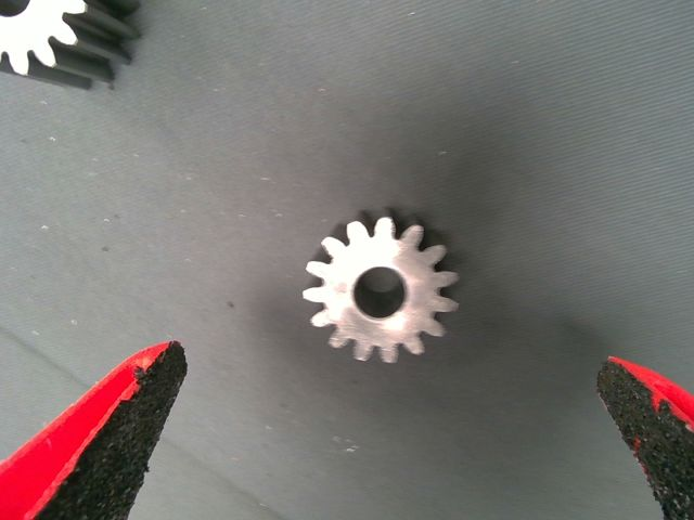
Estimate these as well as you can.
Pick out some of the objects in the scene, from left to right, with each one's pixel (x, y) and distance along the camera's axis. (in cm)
- silver metal gear: [73, 42]; 10.3 cm
- silver metal gear: [363, 252]; 11.3 cm

